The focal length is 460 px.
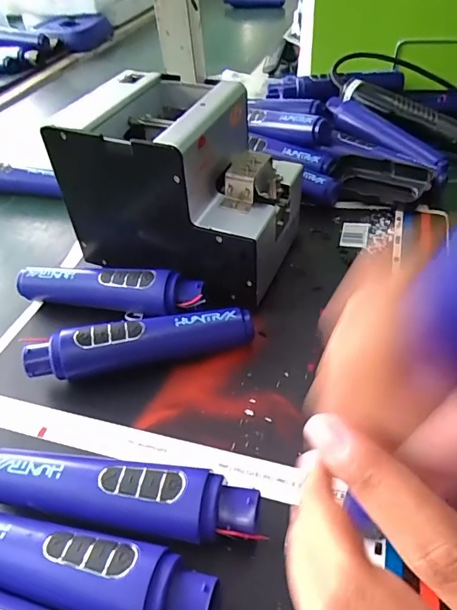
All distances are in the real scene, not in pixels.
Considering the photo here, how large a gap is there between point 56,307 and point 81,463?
0.599 ft

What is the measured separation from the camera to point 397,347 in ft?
0.44

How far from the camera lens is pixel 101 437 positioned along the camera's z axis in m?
0.33

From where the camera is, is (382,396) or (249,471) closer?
(382,396)

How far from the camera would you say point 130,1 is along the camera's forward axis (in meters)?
1.03

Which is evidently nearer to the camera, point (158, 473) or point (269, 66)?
point (158, 473)

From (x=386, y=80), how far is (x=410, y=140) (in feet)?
0.62

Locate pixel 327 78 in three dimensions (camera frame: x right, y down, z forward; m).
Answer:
(0.140, -0.318, 0.644)

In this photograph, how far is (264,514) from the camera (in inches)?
11.16

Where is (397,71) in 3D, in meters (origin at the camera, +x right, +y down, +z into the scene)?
(0.235, -0.325, 0.638)

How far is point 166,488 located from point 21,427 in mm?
140

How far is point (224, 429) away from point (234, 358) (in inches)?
2.52

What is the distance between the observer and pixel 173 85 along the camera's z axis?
0.42 m

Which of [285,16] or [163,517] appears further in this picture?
[285,16]

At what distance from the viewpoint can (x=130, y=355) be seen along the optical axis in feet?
1.13

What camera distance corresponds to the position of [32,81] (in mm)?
898

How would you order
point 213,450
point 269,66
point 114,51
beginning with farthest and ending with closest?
point 114,51 → point 269,66 → point 213,450

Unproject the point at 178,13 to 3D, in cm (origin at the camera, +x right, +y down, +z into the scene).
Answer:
(-5.4, -31.8, 50.0)

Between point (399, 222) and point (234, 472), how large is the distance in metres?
0.31

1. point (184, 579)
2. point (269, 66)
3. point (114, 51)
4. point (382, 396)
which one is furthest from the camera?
point (114, 51)

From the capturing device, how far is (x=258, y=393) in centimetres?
34.3

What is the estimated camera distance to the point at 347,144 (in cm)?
53.7
